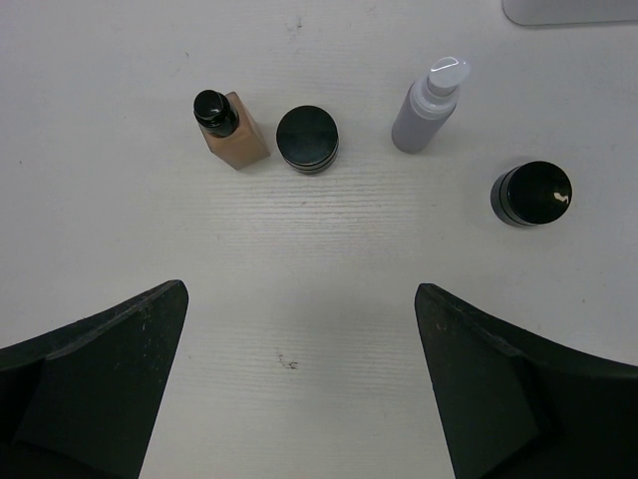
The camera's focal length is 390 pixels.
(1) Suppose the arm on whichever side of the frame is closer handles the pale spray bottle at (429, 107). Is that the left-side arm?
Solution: No.
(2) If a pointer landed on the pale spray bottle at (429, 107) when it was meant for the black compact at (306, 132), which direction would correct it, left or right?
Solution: Left.
